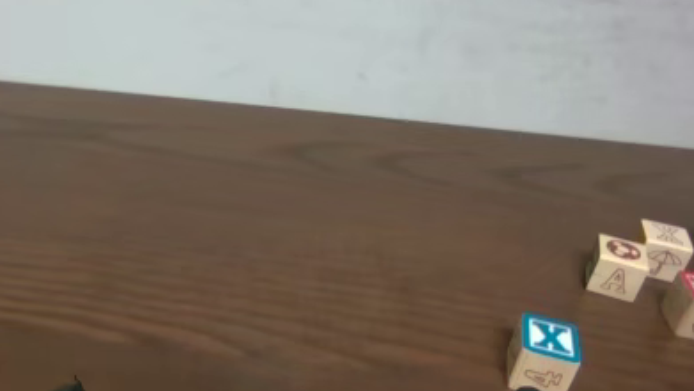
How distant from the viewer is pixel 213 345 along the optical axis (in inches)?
12.48

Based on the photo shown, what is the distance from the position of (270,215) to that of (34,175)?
19.8cm

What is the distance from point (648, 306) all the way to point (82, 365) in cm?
35.6

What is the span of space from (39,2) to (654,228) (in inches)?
23.19

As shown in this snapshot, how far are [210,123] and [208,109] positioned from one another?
3.5cm

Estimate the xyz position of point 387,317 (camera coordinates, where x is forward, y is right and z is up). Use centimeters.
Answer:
(35.6, 2.4, -7.5)

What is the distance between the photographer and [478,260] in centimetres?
41.9

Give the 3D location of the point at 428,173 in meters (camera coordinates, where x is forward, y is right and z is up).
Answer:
(0.524, 0.071, 0.019)

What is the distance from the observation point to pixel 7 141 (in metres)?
0.492

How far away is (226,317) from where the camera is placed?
0.338 m

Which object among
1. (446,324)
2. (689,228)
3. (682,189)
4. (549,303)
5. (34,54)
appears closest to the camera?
(446,324)

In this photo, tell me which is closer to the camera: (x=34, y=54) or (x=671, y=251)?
(x=671, y=251)

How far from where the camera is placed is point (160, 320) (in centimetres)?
32.8

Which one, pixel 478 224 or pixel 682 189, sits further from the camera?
pixel 682 189

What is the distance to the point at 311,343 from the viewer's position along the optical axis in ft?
1.077

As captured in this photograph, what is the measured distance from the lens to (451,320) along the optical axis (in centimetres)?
36.0

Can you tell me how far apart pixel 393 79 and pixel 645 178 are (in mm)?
255

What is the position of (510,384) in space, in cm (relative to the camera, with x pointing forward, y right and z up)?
(31.8, 8.8, -10.3)

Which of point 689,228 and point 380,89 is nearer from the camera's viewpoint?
point 689,228

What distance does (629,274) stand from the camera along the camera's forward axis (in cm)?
38.5

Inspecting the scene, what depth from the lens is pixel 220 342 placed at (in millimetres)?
320

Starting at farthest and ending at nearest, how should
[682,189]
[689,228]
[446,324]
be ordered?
[682,189]
[689,228]
[446,324]
